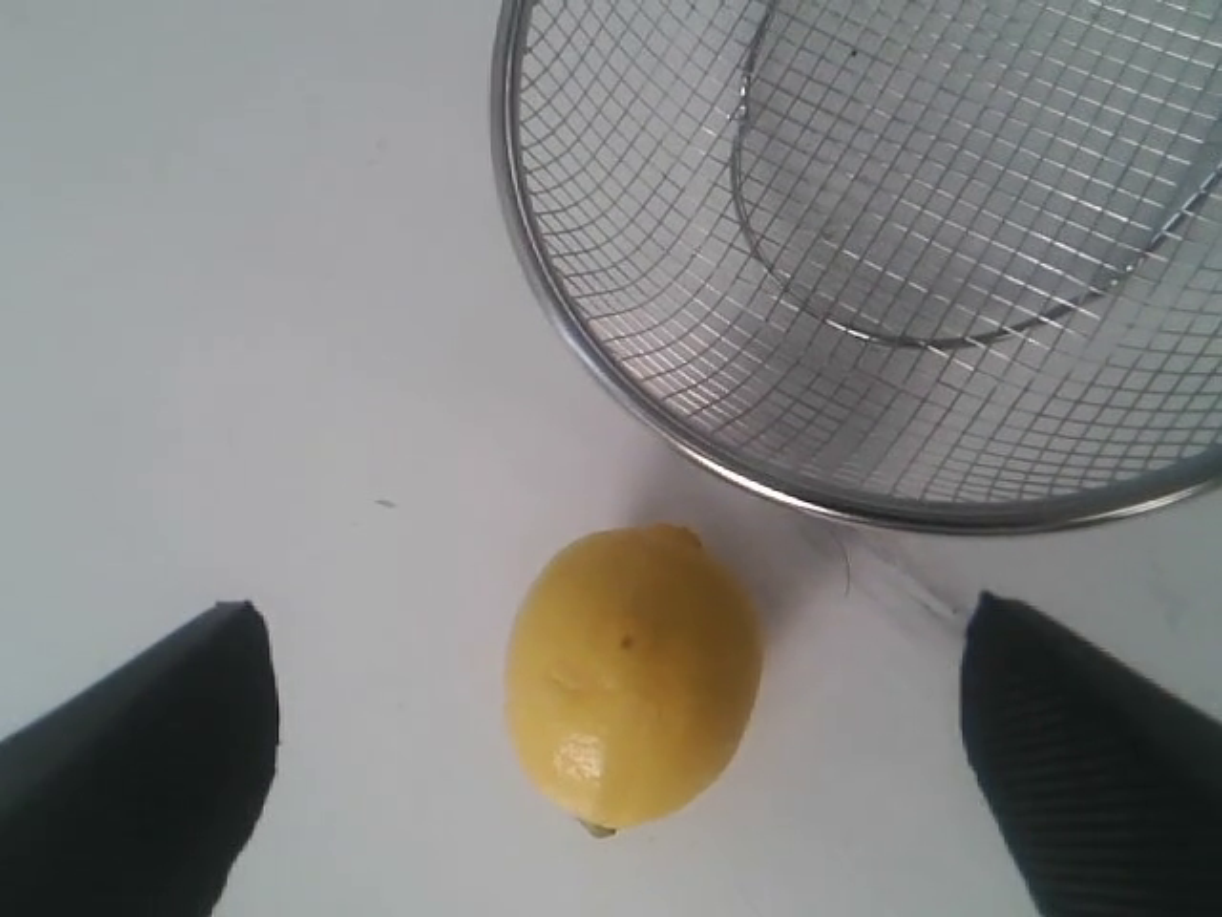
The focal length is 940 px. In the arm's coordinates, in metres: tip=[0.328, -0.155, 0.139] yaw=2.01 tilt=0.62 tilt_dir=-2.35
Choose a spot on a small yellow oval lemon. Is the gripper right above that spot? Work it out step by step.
Small yellow oval lemon: at (634, 677)
Going straight down, the gripper lands at: (707, 651)
Gap right in the image ≈ -0.015 m
Gap up in the image ≈ -0.005 m
Image right, in the arm's axes = (cos(yaw), sin(yaw)) = (cos(2.01), sin(2.01)) = (-0.425, 0.905)
Image up, in the arm's axes = (-sin(yaw), cos(yaw)) = (-0.905, -0.425)
Move = gap right × image right + gap up × image up = -0.015 × (-0.425, 0.905) + (-0.005) × (-0.905, -0.425) = (0.011, -0.011) m
Target = tip + move = (0.328, -0.155) + (0.011, -0.011) = (0.339, -0.166) m
Length of the move = √(0.011² + (-0.011)²) = 0.016 m
Lined up (within 0.02 m)? 0.016 < 0.02, so yes
